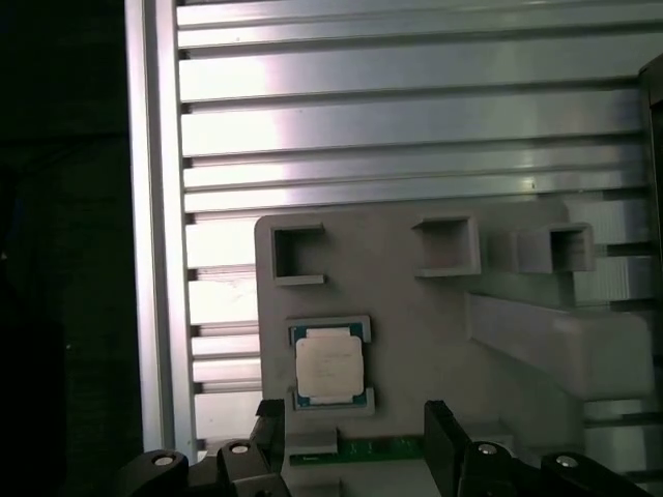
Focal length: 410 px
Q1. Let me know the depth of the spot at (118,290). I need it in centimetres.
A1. Around 112.8 cm

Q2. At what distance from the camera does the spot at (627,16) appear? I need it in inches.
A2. Around 11.5 in

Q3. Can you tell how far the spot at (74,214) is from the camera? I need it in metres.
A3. Around 1.136 m

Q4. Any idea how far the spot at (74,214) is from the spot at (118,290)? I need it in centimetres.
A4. Around 24.7 cm

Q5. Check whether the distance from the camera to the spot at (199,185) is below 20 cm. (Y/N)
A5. N

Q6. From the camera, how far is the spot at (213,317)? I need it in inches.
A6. Around 11.4 in

